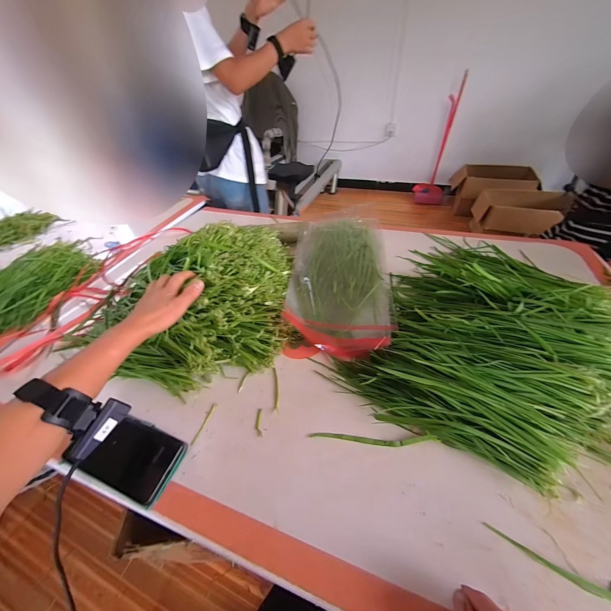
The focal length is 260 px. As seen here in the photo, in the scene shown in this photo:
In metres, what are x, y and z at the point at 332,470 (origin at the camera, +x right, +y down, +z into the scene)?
(0.036, 0.219, 0.345)

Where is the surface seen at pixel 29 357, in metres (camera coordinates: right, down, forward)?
(-0.534, 0.101, 0.504)

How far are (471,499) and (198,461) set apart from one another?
1.142ft

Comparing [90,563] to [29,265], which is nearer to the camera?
[29,265]

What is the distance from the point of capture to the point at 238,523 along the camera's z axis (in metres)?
0.311

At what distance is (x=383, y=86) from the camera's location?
2149 mm

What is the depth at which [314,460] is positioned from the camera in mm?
354

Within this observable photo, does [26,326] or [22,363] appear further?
[26,326]

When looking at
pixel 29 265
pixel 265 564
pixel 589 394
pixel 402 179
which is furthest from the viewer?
pixel 402 179

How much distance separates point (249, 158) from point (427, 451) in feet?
3.338

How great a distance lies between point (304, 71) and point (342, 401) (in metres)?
2.771

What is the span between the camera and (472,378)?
0.366 m

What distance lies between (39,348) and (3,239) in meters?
0.647

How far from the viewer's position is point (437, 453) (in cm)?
33.9

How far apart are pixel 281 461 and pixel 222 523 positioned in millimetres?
93

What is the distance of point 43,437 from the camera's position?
10.47 inches

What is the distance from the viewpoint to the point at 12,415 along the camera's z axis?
0.836 feet

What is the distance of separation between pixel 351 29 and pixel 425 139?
1.013 m

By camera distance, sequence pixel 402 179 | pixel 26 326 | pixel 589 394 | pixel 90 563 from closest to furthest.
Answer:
pixel 589 394, pixel 26 326, pixel 90 563, pixel 402 179

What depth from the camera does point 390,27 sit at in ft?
6.289

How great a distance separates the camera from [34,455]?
25.7cm

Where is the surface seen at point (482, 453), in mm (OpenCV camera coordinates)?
(225, 187, 331)

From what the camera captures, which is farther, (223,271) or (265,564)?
(223,271)
